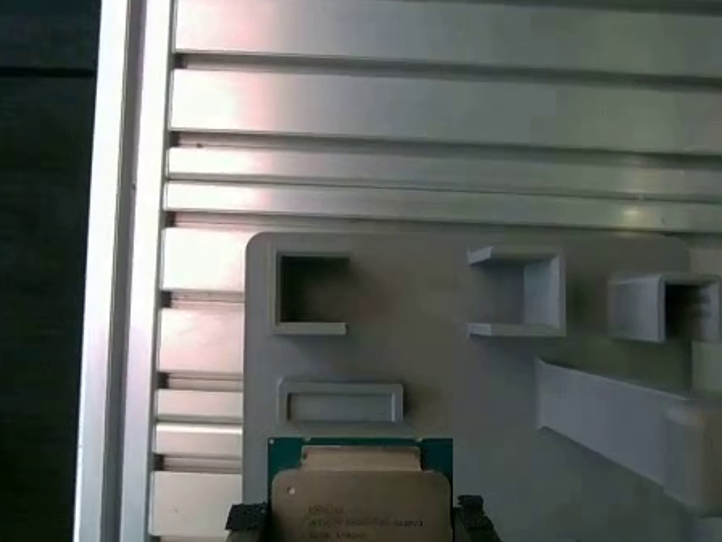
In this image, the depth of point x=350, y=55 is roughly 32.3 cm.
In this image, the depth of point x=42, y=452 is roughly 111.7 cm.
Between point x=622, y=483 and point x=36, y=197, the more distant from the lens is point x=36, y=197.
Measured in 3D, the distance from point x=313, y=478 to point x=622, y=483 is 22.2 cm.
From the lens, point x=53, y=499 is about 111.5 cm away.
